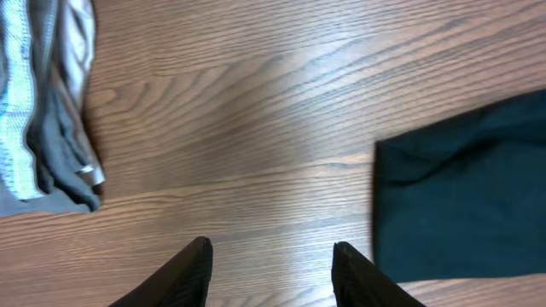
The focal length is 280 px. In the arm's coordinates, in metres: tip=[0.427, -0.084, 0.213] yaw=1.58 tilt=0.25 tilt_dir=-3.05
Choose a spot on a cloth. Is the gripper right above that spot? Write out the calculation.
Cloth: pixel (459, 191)
Spot straight below the gripper: (277, 144)
Gap right in the image ≈ 0.196 m
Gap up in the image ≈ -0.046 m
Image right, in the arm's axes = (cos(yaw), sin(yaw)) = (cos(1.58), sin(1.58)) = (-0.009, 1.000)
Image up, in the arm's axes = (-sin(yaw), cos(yaw)) = (-1.000, -0.009)
Move = gap right × image right + gap up × image up = 0.196 × (-0.009, 1.000) + (-0.046) × (-1.000, -0.009) = (0.044, 0.196) m
New position = tip + move = (0.427, -0.084) + (0.044, 0.196) = (0.471, 0.112) m
Length of the move = √(0.044² + 0.196²) = 0.201 m
Lined up (within 0.02 m)? 0.201 ≥ 0.02, so no
